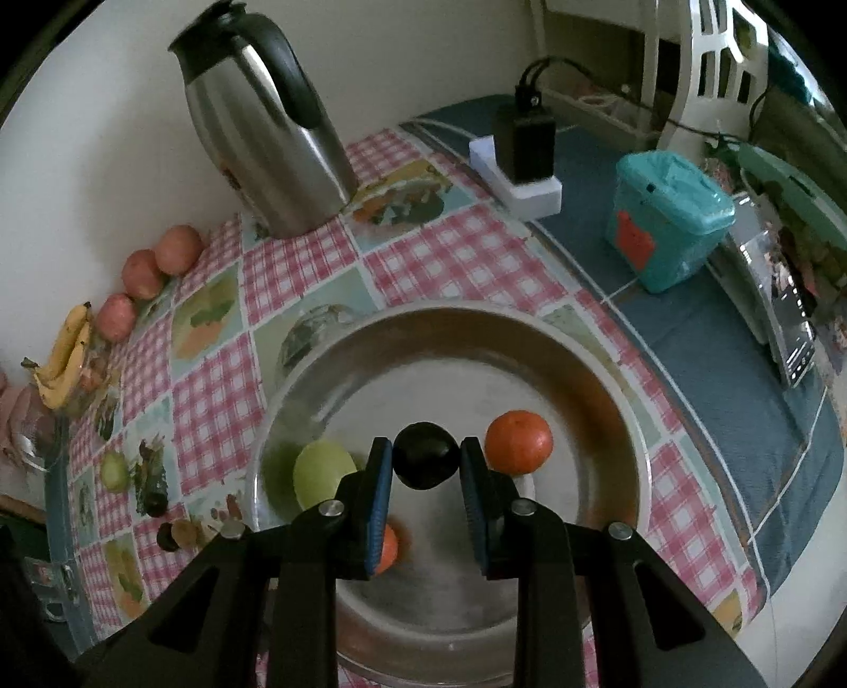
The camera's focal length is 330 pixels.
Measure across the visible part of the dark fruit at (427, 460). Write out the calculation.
True size: about 2.6 cm
Edge pixels: (407, 426), (441, 483)
Apparent size = sqrt((441 - 407)^2 + (483 - 426)^2) = 66 px
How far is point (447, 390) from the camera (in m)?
0.207
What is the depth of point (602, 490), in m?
0.152
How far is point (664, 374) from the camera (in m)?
0.178
